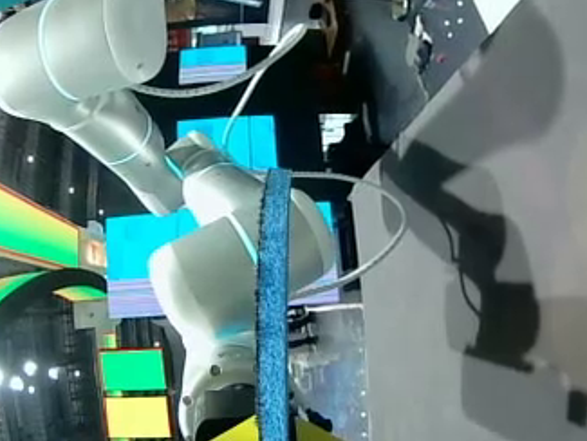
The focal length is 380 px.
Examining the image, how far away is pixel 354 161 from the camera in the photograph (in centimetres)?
290.5

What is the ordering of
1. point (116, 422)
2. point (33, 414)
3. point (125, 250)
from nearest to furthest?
point (125, 250)
point (33, 414)
point (116, 422)

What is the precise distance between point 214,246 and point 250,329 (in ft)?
0.283

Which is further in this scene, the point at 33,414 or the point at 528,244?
the point at 33,414

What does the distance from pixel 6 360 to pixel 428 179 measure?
220.55 inches

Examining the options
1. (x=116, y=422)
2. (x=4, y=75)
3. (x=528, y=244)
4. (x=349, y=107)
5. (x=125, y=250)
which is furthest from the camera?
(x=116, y=422)

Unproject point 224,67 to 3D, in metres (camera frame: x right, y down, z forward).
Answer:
(-0.468, -1.071, 2.484)

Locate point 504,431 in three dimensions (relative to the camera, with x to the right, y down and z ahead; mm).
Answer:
(261, 245, 360)

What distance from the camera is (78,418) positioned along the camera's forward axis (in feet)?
17.308

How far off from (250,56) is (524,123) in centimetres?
253.0

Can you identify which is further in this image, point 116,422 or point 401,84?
point 116,422

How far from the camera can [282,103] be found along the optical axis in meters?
2.622

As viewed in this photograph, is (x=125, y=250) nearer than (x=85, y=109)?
No

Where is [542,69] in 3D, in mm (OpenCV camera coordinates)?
(246, -163, 305)

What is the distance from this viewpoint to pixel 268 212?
0.327 feet

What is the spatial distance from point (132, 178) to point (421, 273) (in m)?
0.505

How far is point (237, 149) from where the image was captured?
236.6cm

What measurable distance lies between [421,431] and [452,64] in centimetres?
169.0

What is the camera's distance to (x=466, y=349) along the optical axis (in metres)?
0.469

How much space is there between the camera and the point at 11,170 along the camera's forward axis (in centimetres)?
446.4

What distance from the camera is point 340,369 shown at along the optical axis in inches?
153.46

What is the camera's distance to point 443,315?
54.3 centimetres

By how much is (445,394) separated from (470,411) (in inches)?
3.03
